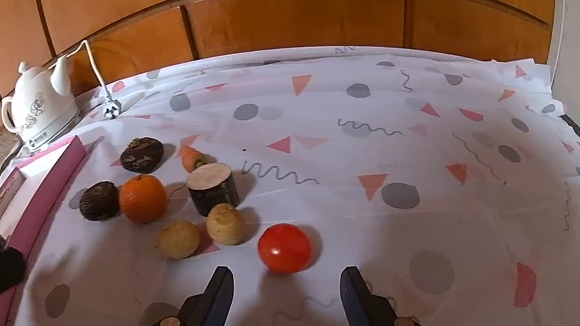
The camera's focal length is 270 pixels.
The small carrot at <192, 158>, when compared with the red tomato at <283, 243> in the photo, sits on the left.
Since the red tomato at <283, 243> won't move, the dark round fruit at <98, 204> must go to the right in the image to meet it.
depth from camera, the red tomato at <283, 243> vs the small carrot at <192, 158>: closer
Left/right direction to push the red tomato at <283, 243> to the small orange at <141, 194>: left.
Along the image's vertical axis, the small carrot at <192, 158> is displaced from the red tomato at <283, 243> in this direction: up.
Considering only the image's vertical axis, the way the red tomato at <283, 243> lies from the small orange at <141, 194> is down.
